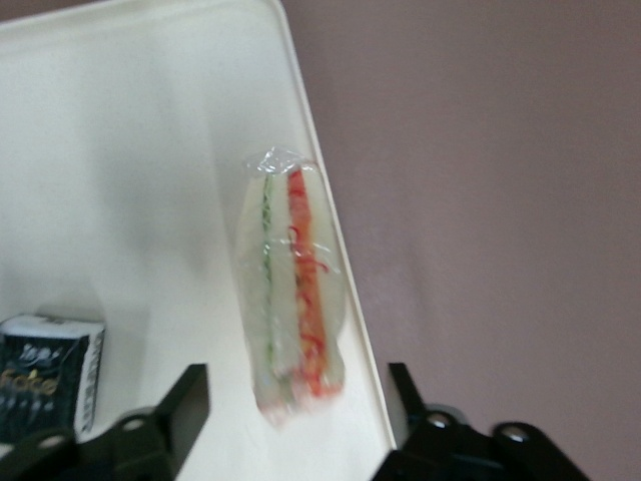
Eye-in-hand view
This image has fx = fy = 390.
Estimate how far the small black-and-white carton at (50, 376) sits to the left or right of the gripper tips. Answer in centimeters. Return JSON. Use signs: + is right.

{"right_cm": -15.2}

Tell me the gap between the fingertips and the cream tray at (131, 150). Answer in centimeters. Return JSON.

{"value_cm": 18.6}

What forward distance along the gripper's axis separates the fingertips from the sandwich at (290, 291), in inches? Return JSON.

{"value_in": 1.6}

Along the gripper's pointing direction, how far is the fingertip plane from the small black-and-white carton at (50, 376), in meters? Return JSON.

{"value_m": 0.065}

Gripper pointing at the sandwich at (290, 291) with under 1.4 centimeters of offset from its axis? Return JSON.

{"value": false}

